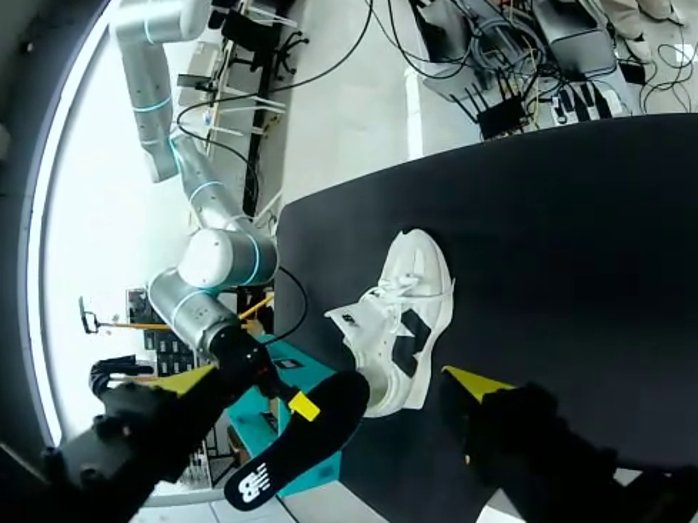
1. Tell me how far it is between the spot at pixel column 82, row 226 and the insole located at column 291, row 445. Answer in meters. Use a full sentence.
Going straight from the spot at pixel column 82, row 226 to the insole located at column 291, row 445 covers 3.30 meters.
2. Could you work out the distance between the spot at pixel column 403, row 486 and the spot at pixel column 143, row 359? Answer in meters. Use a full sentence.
Between the spot at pixel column 403, row 486 and the spot at pixel column 143, row 359, the distance is 2.98 meters.
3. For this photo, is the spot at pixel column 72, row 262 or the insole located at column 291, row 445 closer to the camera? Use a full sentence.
Checking the spot at pixel column 72, row 262 against the insole located at column 291, row 445, the one with less depth is the insole located at column 291, row 445.
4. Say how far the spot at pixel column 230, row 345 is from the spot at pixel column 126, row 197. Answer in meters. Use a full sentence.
Measured point to point, the spot at pixel column 230, row 345 and the spot at pixel column 126, row 197 are 3.10 meters apart.
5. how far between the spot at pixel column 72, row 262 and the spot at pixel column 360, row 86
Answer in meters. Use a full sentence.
From the spot at pixel column 72, row 262 to the spot at pixel column 360, row 86 it is 3.19 meters.
